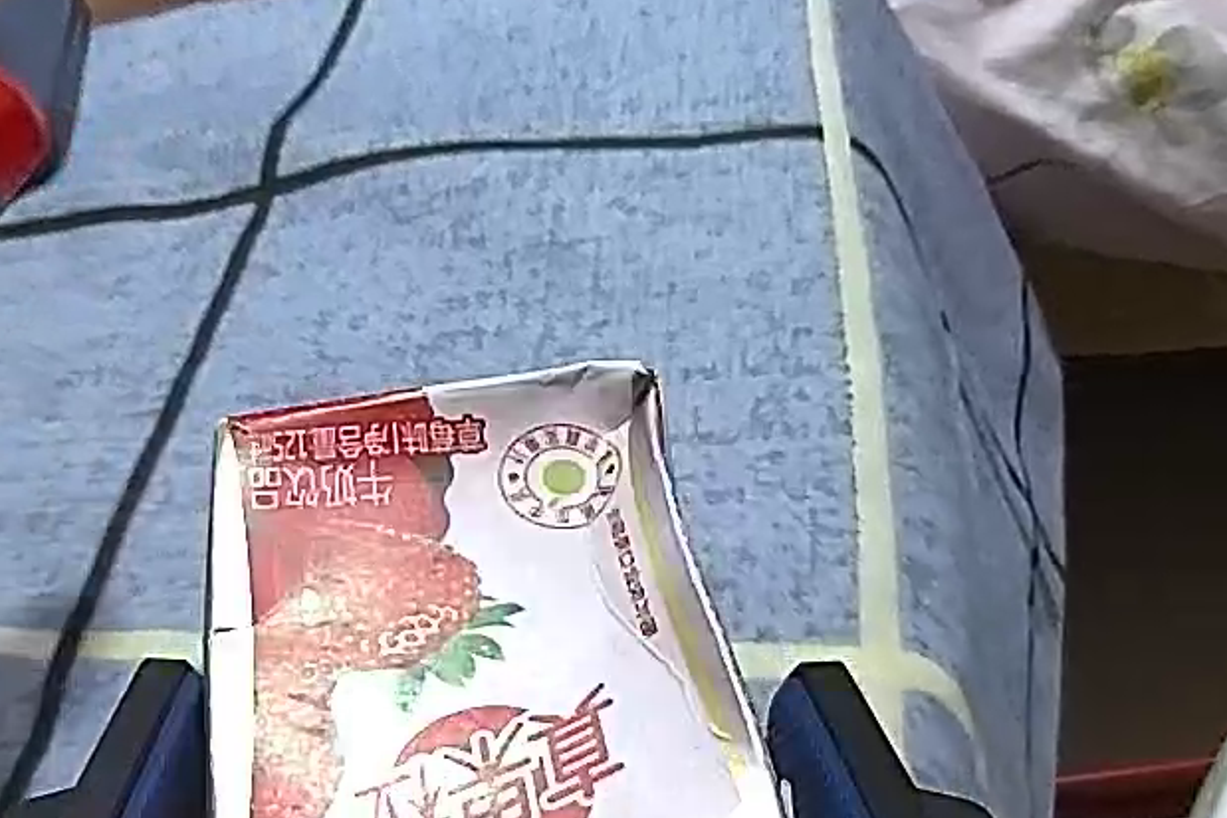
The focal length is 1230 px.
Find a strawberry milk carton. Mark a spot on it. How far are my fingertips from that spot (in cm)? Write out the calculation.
Where the fingertips would meet: at (486, 726), depth ≈ 12.9 cm
Strawberry milk carton: at (500, 741), depth ≈ 10.7 cm
Ahead = object depth − fingertip depth = 10.7 − 12.9 = -2.2 cm
Right of the fingertips ≈ 0.1 cm
Down from the fingertips ≈ -0.5 cm
Distance = √(ahead² + right² + down²) = √((-2.2)² + 0.1² + (-0.5)²) = 2.3 cm
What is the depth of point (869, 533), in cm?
21.2
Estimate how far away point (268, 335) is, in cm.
29.9
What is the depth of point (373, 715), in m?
0.110
